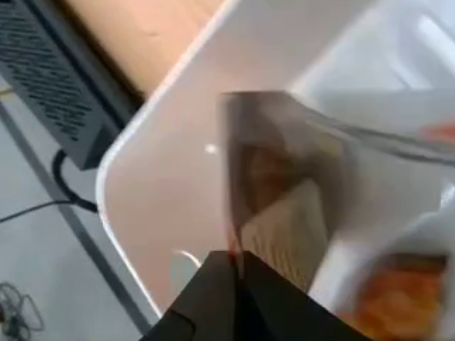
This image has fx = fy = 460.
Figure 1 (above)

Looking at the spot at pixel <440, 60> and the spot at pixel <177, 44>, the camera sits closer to the spot at pixel <440, 60>.
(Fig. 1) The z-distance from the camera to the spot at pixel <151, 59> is 255 millimeters.
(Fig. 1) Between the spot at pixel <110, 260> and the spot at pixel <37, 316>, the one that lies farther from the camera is the spot at pixel <37, 316>.
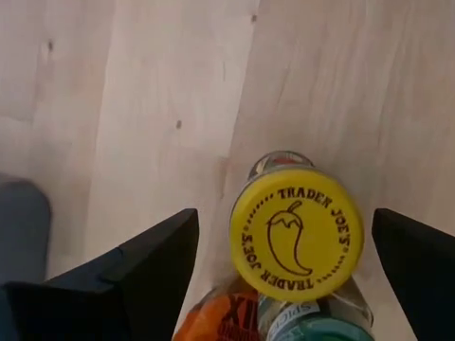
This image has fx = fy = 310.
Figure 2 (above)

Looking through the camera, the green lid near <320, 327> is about 108 millimeters away.
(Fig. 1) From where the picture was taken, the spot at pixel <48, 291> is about 1838 millimeters away.
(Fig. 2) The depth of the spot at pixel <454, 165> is 192 millimeters.
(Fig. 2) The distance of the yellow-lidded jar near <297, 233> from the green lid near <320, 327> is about 37 millimeters.
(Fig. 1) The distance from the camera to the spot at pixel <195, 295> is 74 millimeters.
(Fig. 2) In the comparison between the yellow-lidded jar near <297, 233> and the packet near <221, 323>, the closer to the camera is the yellow-lidded jar.
